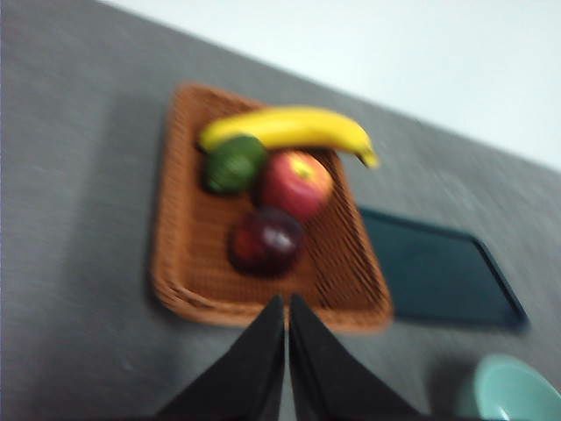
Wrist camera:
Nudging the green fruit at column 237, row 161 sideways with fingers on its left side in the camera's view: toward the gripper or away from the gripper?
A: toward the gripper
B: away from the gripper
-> A
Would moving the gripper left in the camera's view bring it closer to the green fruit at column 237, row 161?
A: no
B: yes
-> B
